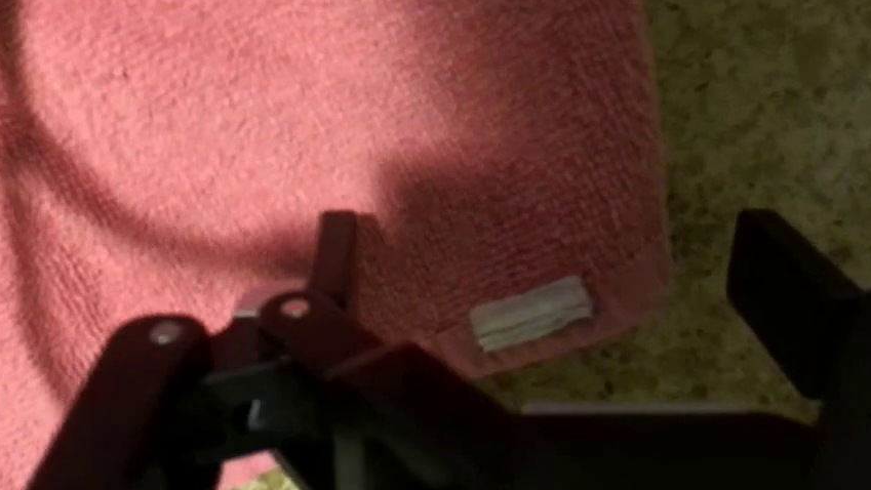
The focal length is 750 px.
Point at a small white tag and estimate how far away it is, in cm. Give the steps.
Pixel: (532, 315)
Edge pixels: (524, 292), (540, 339)
Span in pixels = √((540 - 524)² + (339 - 292)²) = 50 px
Physical span ≈ 1.0 cm
Distance = focal length · physical span / span in pixels = 750 · 1.0 / 50 = 15.0 cm
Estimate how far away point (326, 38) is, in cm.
16.7
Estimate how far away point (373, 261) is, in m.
0.17
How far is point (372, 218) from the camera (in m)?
0.17
